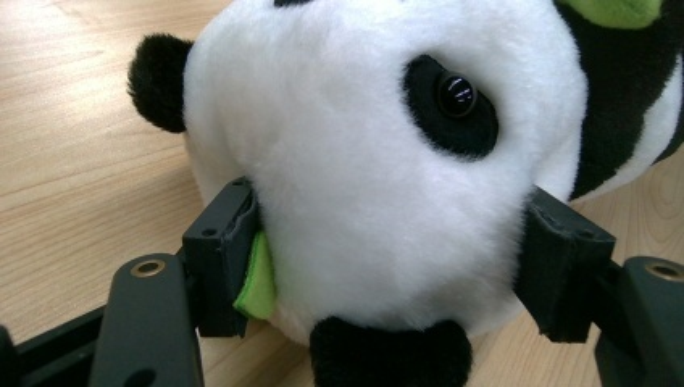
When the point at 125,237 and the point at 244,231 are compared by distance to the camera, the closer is the point at 244,231.
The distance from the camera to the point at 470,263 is 0.074 m.
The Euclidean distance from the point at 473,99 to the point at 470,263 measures 0.038 m.
